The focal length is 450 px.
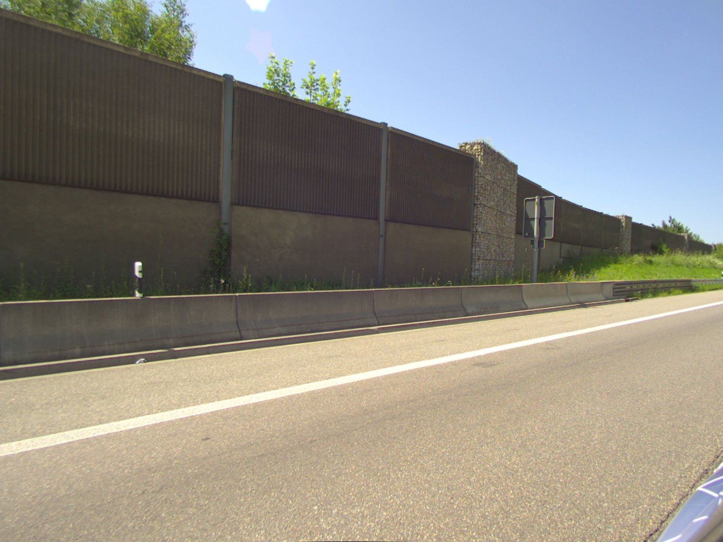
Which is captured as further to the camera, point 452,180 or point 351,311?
point 452,180

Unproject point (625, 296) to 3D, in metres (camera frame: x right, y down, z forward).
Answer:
(12.16, 1.15, 20.95)

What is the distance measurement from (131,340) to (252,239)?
4.17 metres

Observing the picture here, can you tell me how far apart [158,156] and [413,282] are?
779 cm

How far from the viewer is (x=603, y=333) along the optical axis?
10.3 m

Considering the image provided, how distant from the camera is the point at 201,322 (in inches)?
310

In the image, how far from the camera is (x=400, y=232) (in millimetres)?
14024

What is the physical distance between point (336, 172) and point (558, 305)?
9.52 meters

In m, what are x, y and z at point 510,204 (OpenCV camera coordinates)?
(6.61, -2.84, 20.04)

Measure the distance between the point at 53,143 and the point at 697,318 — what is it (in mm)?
16673

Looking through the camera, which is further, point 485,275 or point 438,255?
point 485,275

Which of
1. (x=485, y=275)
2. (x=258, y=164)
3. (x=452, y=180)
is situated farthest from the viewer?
(x=485, y=275)

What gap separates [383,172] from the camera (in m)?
13.5

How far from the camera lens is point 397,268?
14.0 m

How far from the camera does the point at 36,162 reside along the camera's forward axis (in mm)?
7816

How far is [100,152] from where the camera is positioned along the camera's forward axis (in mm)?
8486

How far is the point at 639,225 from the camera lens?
43633 millimetres

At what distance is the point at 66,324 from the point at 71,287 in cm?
195

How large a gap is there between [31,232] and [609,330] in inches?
475

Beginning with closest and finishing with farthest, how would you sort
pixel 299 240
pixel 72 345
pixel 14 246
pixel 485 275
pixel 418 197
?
pixel 72 345, pixel 14 246, pixel 299 240, pixel 418 197, pixel 485 275

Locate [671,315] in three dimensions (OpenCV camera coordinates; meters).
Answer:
(9.64, 1.32, 14.21)

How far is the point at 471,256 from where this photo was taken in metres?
16.9

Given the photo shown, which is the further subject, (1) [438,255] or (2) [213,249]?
(1) [438,255]
